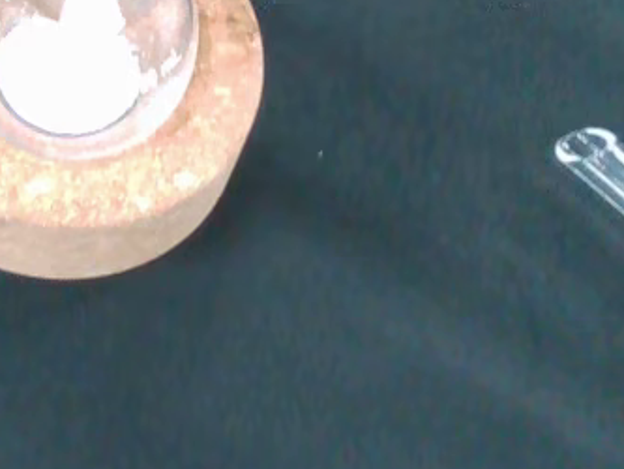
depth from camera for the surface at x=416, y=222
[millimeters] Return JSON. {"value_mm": 266}
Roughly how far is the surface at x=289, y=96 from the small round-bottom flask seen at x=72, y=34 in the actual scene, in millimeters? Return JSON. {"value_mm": 72}
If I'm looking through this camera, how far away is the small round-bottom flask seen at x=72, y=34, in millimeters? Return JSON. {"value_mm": 208}
